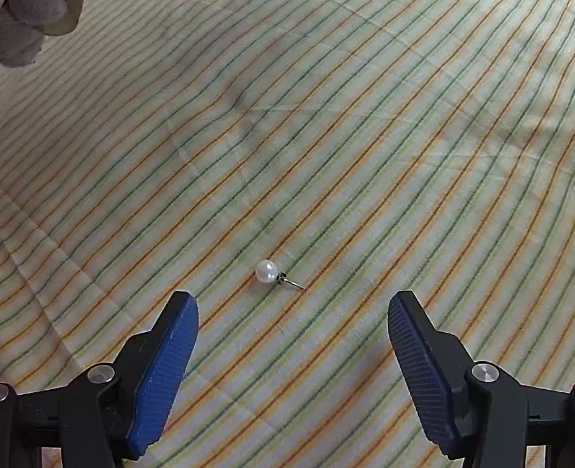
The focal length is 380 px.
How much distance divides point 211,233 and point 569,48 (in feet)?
0.72

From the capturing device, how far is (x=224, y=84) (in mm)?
169

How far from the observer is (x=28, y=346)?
13.8cm

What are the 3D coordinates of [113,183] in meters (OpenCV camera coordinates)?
(-0.079, -0.022, 0.160)

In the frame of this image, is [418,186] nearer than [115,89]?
Yes

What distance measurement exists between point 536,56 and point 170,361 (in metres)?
0.21

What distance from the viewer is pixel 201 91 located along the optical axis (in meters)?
0.17

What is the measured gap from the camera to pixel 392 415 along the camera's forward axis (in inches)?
4.67

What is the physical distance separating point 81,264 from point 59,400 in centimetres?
9.4

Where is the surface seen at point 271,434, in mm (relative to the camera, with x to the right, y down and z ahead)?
(-6, 70, 121)

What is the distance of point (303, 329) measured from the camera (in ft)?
0.43

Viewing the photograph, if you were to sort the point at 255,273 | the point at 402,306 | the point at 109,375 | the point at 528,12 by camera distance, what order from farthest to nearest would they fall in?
the point at 528,12, the point at 255,273, the point at 402,306, the point at 109,375

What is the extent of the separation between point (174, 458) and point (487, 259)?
13.8 cm

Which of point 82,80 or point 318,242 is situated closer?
point 318,242

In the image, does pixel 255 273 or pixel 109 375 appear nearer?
pixel 109 375

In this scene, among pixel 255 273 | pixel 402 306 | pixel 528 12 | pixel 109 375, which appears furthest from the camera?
pixel 528 12

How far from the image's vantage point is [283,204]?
14.7 cm

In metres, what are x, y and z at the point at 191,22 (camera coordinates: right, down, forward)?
(-0.055, -0.117, 0.186)

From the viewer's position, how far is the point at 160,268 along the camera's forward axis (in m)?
0.14

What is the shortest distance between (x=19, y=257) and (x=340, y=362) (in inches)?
6.03

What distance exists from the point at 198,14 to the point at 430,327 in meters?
0.20

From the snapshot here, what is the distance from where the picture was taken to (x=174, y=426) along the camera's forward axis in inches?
4.89

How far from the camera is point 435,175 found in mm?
143
